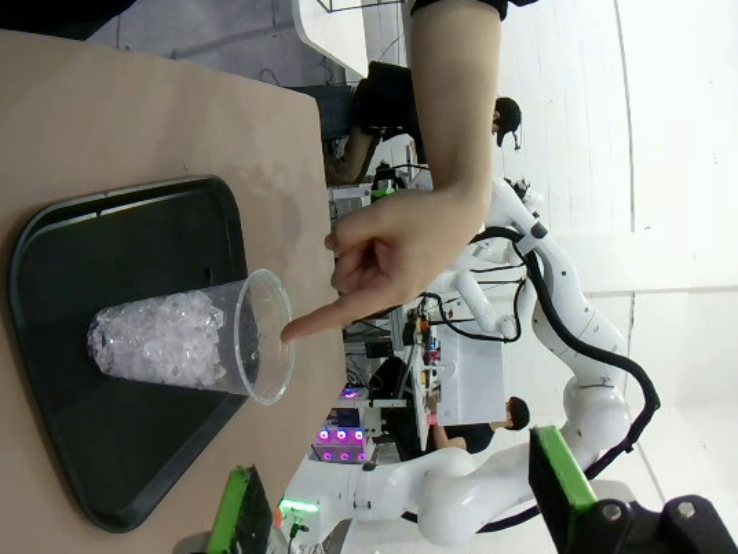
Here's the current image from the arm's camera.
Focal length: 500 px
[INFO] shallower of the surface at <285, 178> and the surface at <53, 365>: surface at <53, 365>
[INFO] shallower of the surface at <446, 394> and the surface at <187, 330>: surface at <187, 330>
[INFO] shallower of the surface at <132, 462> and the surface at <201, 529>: surface at <132, 462>
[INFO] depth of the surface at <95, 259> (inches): 14.2
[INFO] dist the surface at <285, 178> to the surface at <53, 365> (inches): 20.1
